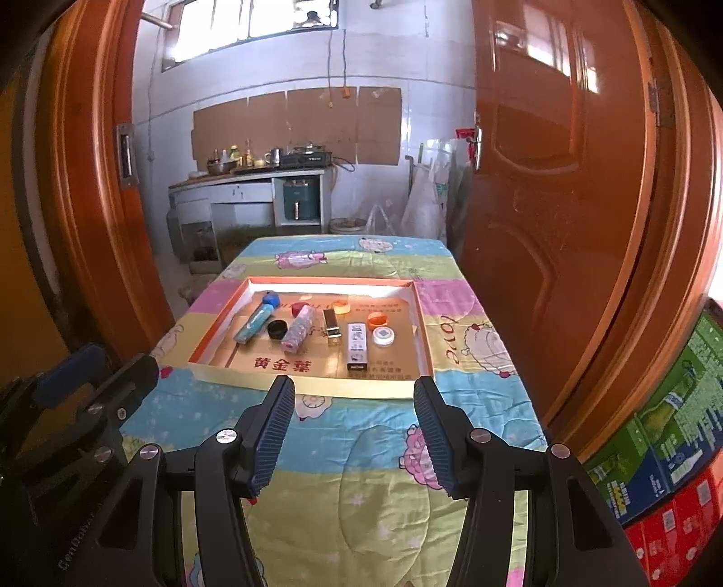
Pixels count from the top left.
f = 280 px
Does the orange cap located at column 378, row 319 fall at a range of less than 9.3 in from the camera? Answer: nope
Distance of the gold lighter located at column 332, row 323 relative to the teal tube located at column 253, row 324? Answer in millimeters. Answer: 119 mm
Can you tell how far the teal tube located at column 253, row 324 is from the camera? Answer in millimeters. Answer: 391 mm
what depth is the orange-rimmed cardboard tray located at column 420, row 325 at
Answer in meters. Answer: 0.382 m
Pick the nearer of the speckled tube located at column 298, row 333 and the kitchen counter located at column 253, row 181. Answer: the speckled tube
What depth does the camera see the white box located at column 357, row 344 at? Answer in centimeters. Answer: 36.0 cm
